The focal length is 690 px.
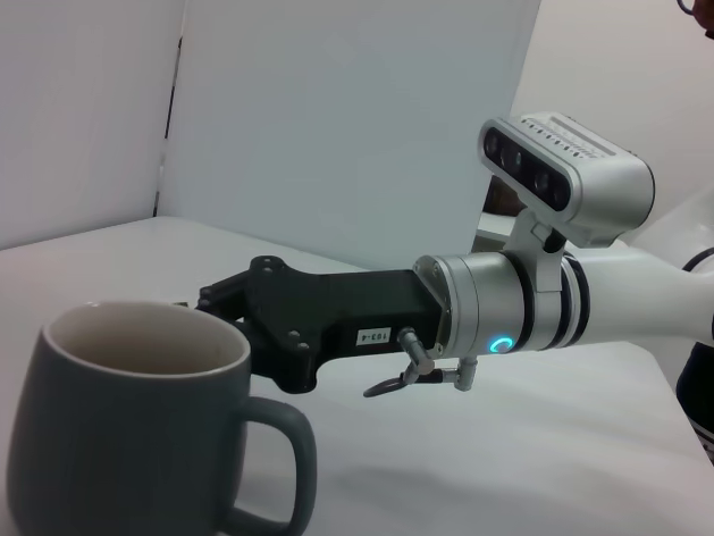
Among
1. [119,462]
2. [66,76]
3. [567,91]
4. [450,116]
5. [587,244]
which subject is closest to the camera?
[119,462]

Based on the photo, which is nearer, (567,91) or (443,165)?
(443,165)

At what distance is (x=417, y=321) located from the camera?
0.35 metres

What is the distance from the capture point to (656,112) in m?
1.87

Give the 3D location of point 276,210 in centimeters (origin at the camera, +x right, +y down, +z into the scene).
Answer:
(-10.1, -7.2, 86.6)

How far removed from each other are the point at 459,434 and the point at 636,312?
0.470 feet

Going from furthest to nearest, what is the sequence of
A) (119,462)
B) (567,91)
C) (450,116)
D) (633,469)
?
(567,91)
(450,116)
(633,469)
(119,462)

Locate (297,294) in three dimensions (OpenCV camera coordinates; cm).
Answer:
(-2.9, 1.3, 34.4)

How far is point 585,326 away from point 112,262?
1.480 ft

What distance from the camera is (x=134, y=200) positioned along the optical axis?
832 millimetres

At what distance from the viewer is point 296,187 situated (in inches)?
33.63

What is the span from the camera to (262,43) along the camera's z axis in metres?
0.83

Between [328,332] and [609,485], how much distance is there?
0.23 metres

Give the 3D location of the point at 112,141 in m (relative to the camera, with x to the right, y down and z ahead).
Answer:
(-0.266, -0.138, 0.757)

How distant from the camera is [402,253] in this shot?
84.1 cm

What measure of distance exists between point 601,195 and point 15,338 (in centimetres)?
36.6

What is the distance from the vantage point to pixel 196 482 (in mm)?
258

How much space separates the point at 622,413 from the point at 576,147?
0.31 metres

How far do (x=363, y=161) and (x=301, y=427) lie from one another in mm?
599

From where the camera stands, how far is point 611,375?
65.6 centimetres

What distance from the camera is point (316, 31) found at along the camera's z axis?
0.81m

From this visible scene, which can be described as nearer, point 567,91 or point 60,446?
point 60,446

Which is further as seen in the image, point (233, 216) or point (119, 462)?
point (233, 216)
